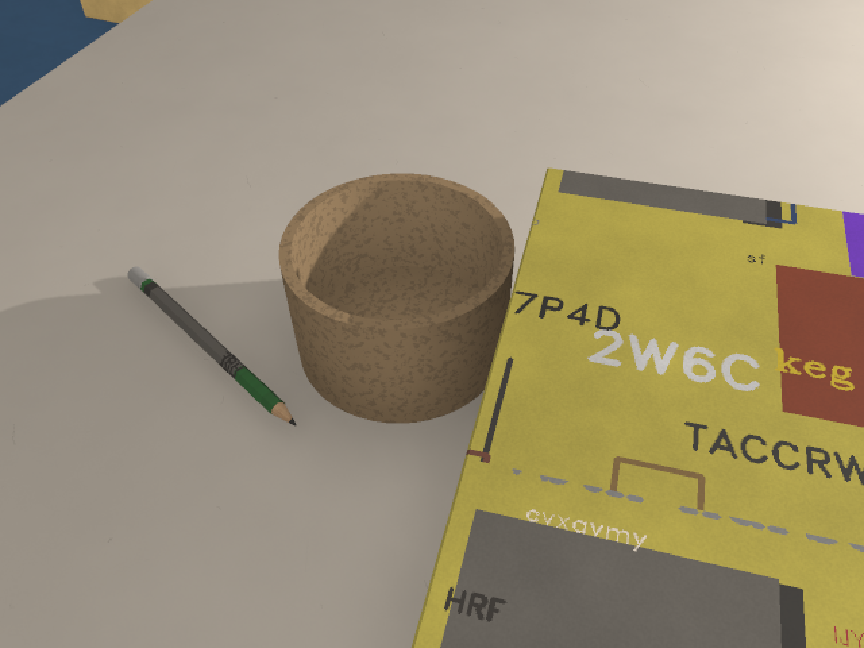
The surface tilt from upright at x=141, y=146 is 90 deg.
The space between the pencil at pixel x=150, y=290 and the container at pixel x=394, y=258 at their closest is 0.015 metres.
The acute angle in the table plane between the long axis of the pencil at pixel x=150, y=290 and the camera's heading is 44 deg.
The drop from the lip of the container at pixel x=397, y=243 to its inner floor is 0.051 metres.
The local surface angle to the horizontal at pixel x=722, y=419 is 0 deg.
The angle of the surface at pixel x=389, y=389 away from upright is 1 deg.
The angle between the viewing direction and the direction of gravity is 43 deg.
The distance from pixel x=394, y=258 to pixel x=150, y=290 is 0.116 metres.
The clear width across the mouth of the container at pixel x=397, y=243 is 0.085 metres.
